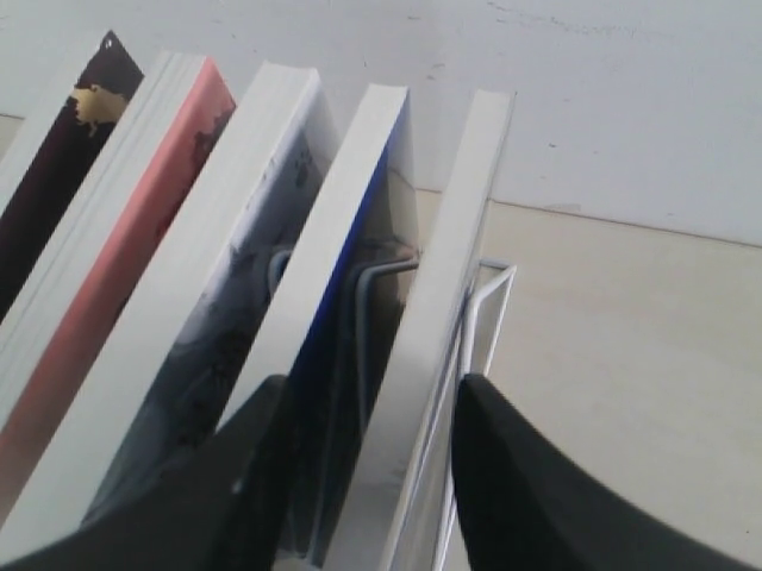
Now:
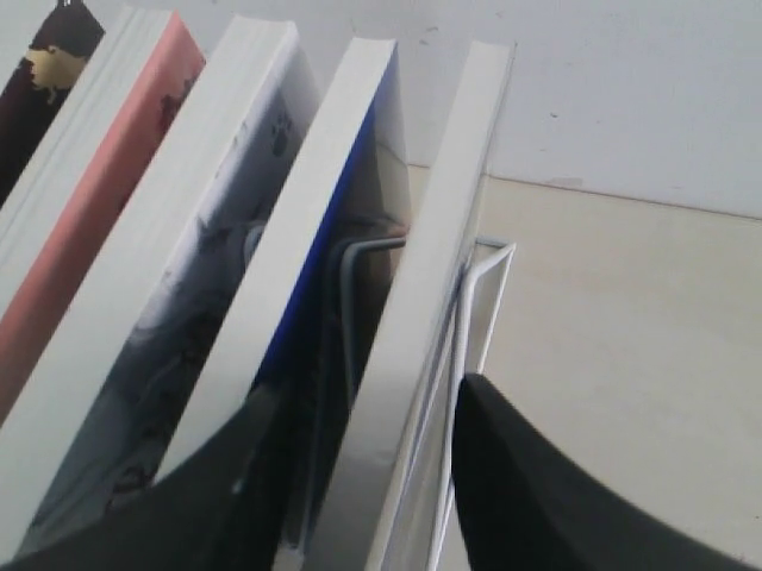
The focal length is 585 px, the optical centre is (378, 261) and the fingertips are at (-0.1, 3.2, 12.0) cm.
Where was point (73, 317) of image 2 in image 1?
[121, 328]
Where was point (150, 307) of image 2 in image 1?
[188, 324]
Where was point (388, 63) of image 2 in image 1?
[402, 107]
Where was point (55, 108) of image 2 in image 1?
[99, 141]
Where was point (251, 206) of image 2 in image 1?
[276, 233]
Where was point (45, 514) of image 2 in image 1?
[93, 511]
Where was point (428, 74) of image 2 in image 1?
[434, 106]
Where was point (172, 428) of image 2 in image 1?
[201, 436]
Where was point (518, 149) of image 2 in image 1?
[519, 175]
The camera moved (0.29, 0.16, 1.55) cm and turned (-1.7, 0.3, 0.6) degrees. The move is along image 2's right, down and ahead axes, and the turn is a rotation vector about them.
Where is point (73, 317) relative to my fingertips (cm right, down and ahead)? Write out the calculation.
Match in image 1: (121, 328)
Lens distortion: small
Corrected for the turn = (121, 328) rotated by (1.7, -0.3, -0.6) degrees = (119, 313)
Shift in x = 119 − 73 = 46 px
Pixels from centre = 119 − 378 = -259 px
Depth = (focal length × move right − pixels from centre × move ahead) / shift = (585 × 0.29 − (-259) × 1.55) / 46 = (169.65 − (-401.45)) / 46 = 571.1 / 46 = 12.4 cm
Right of the camera = (x − centre x) × depth / focal length = (73 − 378) × 12.4 / 585 = -6.5 cm
Down from the camera = (y − centre y) × depth / focal length = (317 − 261) × 12.4 / 585 = 1.2 cm
Offset = (right, down, depth) − fingertips = (-6.5, 1.2, 12.4) − (-0.1, 3.2, 12.0) = (-6.4, -2.0, 0.4) cm
Is that point where the fingertips would close? no
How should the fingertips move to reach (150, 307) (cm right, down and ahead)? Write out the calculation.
Match in image 1: (188, 324)
Lens distortion: small
Corrected for the turn = (188, 324) rotated by (1.7, -0.3, -0.6) degrees = (186, 309)
Shift in x = 186 − 150 = 36 px
Pixels from centre = 186 − 378 = -192 px
Depth = (focal length × move right − pixels from centre × move ahead) / shift = (585 × 0.29 − (-192) × 1.55) / 36 = (169.65 − (-297.6)) / 36 = 467.25 / 36 = 13.0 cm
Right of the camera = (x − centre x) × depth / focal length = (150 − 378) × 13.0 / 585 = -5.1 cm
Down from the camera = (y − centre y) × depth / focal length = (307 − 261) × 13.0 / 585 = 1.0 cm
Offset = (right, down, depth) − fingertips = (-5.1, 1.0, 13.0) − (-0.1, 3.2, 12.0) = (-5.0, -2.2, 1.0) cm
Is that point where the fingertips would close? no
